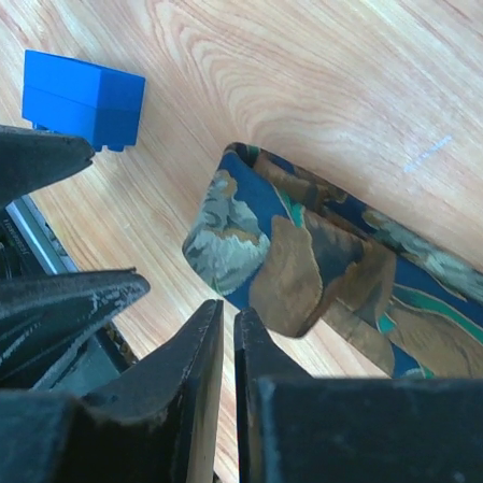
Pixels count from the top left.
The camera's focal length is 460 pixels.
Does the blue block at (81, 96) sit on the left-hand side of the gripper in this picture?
Yes

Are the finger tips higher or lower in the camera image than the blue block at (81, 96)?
Lower

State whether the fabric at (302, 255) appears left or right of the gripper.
Right

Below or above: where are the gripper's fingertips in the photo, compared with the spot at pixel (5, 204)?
Below

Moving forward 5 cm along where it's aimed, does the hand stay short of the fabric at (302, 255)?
No

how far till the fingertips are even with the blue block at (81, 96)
14 cm

